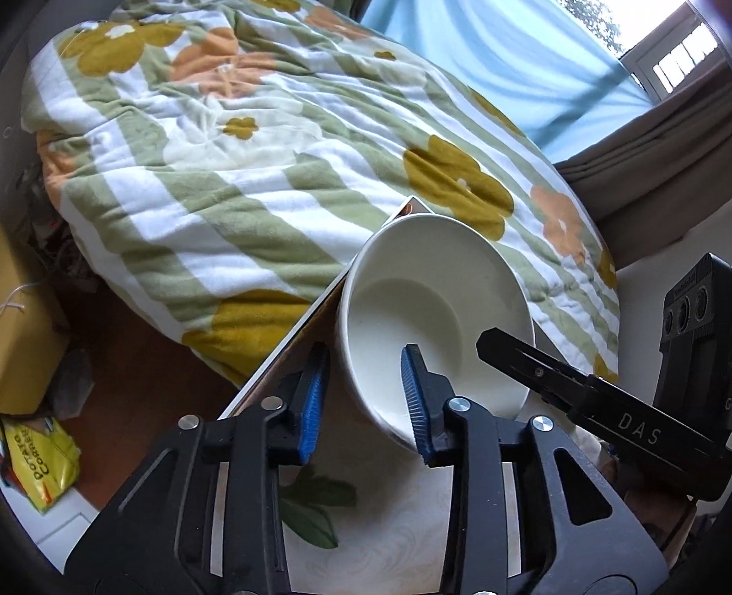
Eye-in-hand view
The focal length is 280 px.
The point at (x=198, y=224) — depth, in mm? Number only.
299
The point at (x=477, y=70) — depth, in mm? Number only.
864
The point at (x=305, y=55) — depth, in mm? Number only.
486
